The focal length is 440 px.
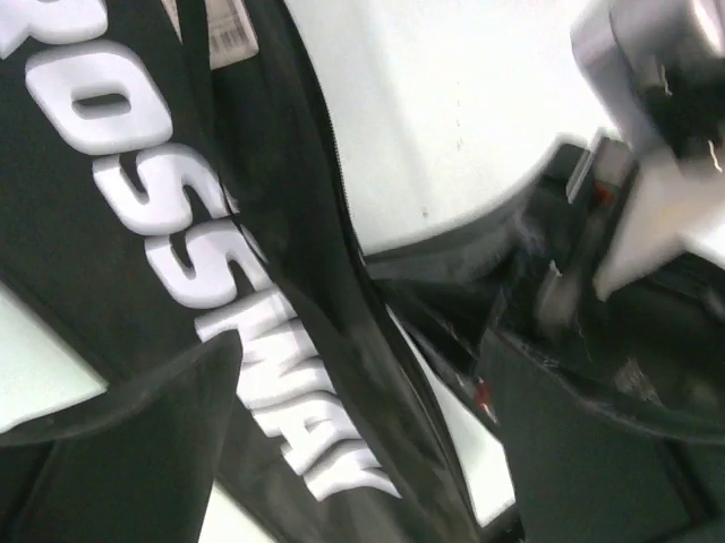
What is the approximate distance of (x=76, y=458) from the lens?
0.063 meters

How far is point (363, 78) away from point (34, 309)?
22.3 cm

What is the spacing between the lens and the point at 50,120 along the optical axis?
200 mm

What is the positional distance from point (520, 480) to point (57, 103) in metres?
0.238

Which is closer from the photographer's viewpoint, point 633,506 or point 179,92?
point 633,506

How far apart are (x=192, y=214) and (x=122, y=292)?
5.2 cm

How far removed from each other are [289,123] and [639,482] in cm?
21.7

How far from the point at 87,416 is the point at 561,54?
0.398m

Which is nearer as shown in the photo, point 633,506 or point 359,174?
point 633,506

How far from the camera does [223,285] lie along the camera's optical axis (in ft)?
0.773

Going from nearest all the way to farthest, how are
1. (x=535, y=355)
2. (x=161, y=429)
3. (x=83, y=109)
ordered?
(x=161, y=429) → (x=535, y=355) → (x=83, y=109)

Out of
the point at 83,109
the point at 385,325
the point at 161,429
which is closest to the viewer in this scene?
the point at 161,429

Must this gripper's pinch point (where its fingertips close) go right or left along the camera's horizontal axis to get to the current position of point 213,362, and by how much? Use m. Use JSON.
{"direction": "left", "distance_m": 0.039}

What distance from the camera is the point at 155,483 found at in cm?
8.6

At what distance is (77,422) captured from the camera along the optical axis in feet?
0.225

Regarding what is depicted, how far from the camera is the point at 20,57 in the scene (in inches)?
7.61

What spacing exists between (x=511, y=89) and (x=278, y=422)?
0.945ft

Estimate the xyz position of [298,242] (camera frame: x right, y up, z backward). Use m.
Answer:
(-0.036, 0.018, -0.241)

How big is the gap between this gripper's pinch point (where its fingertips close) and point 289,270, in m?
0.104

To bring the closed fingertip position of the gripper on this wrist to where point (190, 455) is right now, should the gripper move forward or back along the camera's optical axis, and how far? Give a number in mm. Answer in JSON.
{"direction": "back", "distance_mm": 46}

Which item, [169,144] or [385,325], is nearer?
[169,144]

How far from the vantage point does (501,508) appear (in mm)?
356

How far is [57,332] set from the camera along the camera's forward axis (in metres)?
0.216

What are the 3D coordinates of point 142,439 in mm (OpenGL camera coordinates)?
(-41, -30, -81)

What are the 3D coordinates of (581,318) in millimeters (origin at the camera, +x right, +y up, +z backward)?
(65, -13, -132)

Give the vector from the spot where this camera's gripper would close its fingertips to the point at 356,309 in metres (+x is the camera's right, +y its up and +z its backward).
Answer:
(-0.003, -0.001, -0.101)

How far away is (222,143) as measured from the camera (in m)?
0.227
